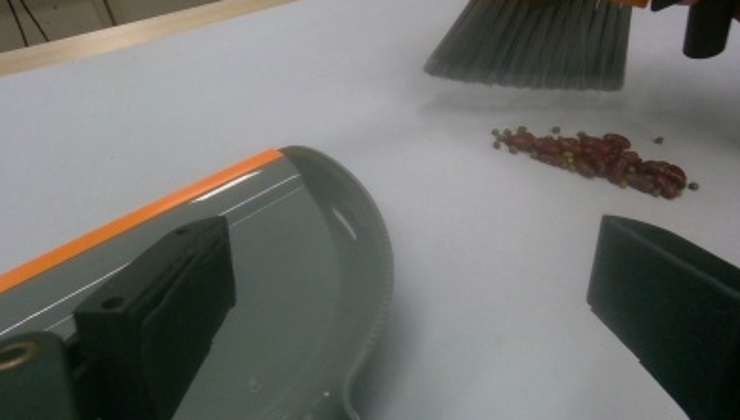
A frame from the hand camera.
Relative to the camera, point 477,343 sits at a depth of 17.3 cm.
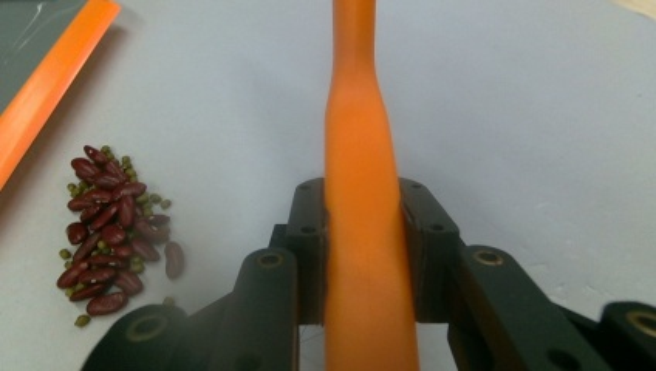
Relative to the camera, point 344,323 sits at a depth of 7.2 cm.
